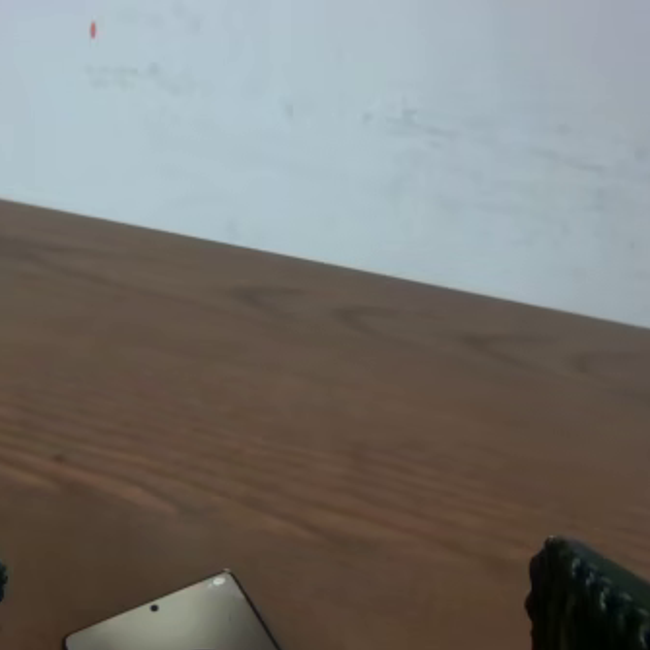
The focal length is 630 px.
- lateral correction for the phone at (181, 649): left
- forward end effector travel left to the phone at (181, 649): 3.8 in
